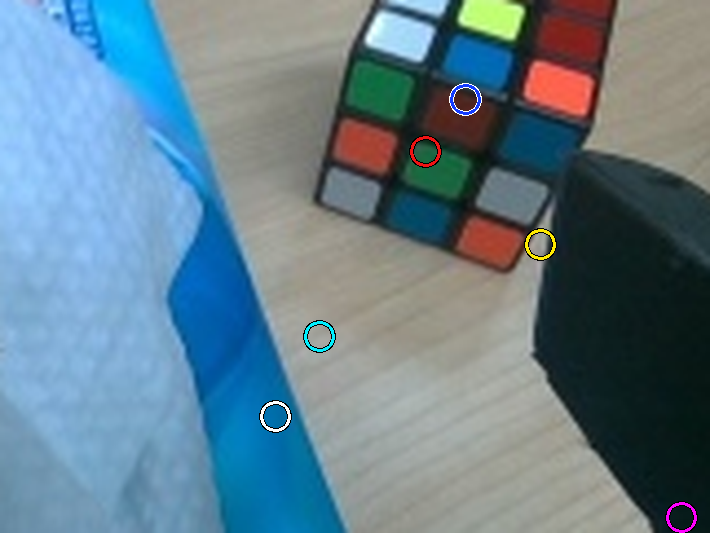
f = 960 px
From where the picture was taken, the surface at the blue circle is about 22.4 cm away.
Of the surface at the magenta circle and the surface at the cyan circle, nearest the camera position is the surface at the magenta circle.
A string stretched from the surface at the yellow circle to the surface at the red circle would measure 5.1 cm.
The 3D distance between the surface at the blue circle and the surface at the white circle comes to 9.8 cm.
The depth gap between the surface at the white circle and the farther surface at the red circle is 8.0 cm.
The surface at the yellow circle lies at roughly 27.2 cm from the camera.
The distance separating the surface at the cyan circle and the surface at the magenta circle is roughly 15.7 cm.
